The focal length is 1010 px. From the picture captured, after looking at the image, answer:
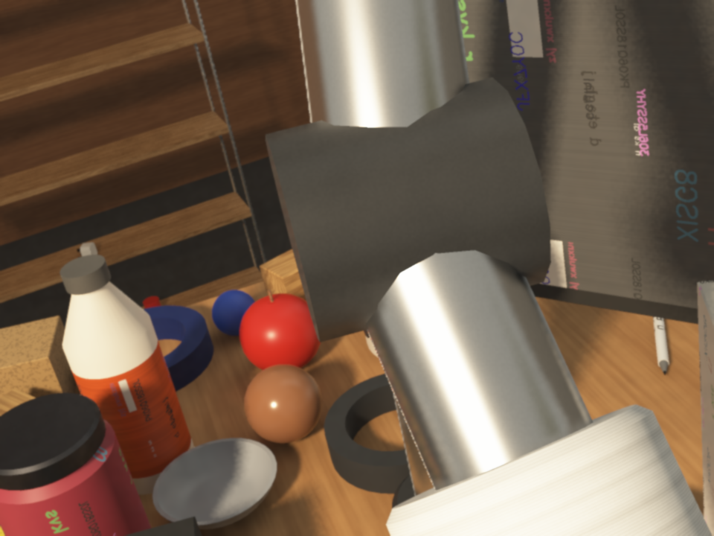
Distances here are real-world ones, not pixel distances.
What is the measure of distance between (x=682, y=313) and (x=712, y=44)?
16.6 cm

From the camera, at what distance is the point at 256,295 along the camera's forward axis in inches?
36.97

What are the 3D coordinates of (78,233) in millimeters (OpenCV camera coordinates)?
(-949, -118, 3443)

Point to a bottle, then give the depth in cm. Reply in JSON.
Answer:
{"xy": [123, 371], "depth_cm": 67.0}

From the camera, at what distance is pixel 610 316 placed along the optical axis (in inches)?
31.54

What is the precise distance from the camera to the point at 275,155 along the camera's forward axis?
0.811 feet

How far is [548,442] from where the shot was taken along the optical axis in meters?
0.236

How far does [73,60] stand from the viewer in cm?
249.8

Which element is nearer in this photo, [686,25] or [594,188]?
[686,25]

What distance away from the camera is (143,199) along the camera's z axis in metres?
3.597

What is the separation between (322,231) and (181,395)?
605 millimetres

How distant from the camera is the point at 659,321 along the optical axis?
769 millimetres

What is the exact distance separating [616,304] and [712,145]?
126 millimetres

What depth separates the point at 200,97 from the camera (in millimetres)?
3540

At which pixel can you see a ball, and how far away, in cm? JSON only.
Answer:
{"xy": [230, 310], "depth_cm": 85.8}

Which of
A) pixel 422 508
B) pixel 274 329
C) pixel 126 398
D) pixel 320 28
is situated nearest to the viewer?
pixel 422 508

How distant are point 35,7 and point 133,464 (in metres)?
2.831

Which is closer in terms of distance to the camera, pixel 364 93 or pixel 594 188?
pixel 364 93

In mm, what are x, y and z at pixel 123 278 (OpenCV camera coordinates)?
(-714, 31, 3086)
